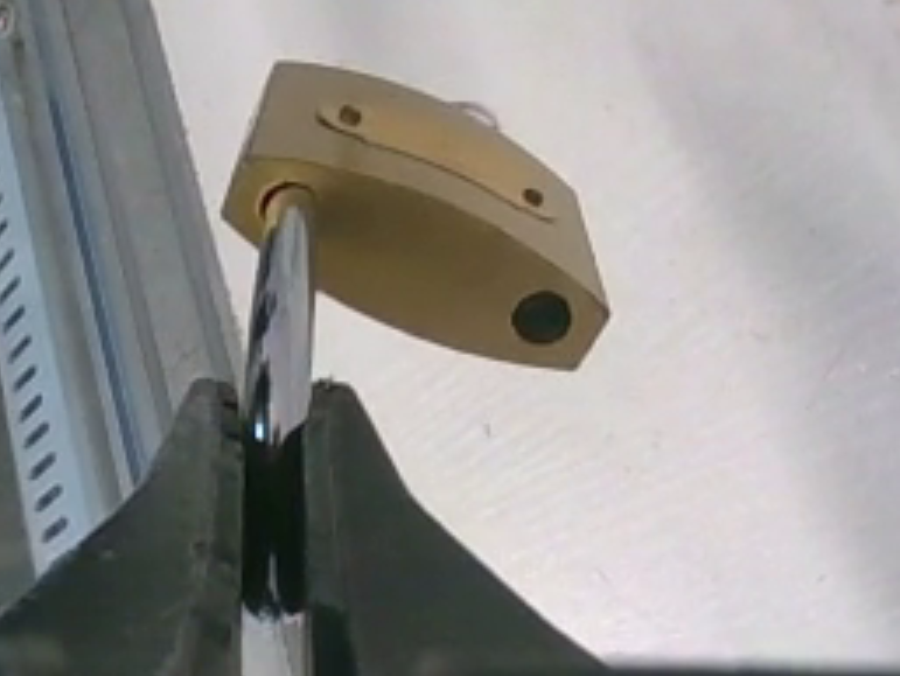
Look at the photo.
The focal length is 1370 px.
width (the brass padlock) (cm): 4.6
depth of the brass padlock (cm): 16.2
